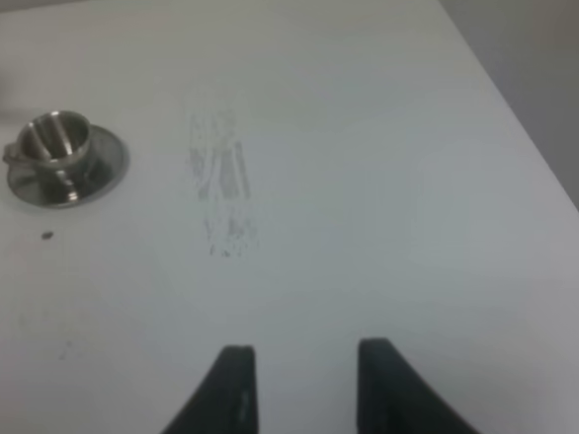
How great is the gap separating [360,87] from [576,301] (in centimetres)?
26.3

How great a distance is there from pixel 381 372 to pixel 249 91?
47.7 centimetres

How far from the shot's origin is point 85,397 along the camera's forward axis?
1.184 ft

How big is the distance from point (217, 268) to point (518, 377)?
0.207m

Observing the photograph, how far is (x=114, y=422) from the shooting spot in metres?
0.351

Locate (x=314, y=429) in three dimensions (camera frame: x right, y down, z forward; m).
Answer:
(0.015, 0.124, 0.347)

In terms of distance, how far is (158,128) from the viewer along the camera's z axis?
0.522m

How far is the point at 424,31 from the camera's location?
609mm

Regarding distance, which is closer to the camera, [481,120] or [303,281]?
[303,281]

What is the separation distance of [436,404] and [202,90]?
0.498 metres

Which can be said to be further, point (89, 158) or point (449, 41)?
point (449, 41)

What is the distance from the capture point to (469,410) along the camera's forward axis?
354mm

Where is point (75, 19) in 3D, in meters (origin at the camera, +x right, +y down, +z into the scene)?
(-0.228, -0.211, 0.638)

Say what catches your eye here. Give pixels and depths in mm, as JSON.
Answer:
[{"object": "empty teacup", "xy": [55, 142], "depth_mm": 475}]

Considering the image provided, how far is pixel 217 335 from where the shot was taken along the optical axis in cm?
38.7

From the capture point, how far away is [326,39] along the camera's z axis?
603 mm

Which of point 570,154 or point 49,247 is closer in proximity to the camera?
point 49,247

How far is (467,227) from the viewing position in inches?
17.47
